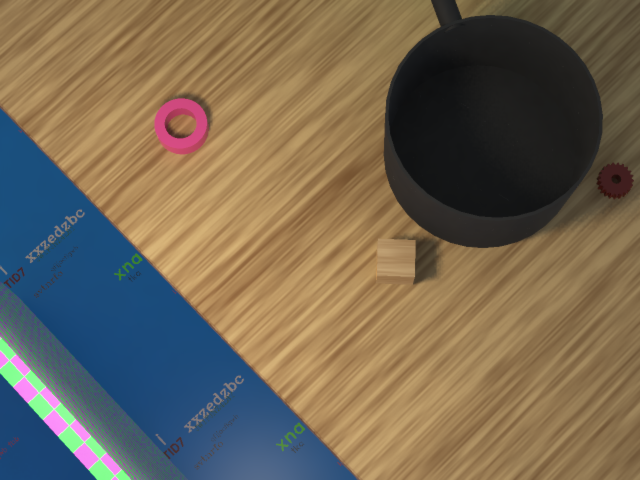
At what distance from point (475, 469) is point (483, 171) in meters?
0.294

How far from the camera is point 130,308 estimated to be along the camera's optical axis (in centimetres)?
217.0

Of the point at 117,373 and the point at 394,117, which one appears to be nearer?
the point at 394,117

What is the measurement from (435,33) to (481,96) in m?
0.125

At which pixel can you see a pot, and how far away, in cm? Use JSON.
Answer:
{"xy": [489, 128], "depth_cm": 131.6}

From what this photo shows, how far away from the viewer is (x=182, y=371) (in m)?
2.144

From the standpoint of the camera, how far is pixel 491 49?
4.244 feet

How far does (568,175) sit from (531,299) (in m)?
0.132

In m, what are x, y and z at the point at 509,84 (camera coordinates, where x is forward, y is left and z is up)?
(1.328, -0.192, 0.158)

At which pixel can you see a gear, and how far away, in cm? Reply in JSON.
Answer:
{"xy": [617, 174], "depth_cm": 129.4}

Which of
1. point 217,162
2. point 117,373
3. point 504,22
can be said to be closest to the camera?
point 504,22

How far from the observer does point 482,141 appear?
131.3 centimetres

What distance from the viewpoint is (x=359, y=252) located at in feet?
4.234

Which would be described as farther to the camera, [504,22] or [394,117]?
[394,117]

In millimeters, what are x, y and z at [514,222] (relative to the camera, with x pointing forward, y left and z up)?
(1190, -177, 16)

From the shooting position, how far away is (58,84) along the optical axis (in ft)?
4.386

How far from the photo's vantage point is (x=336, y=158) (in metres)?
1.314

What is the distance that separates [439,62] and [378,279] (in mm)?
227

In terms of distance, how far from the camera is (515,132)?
1315 mm
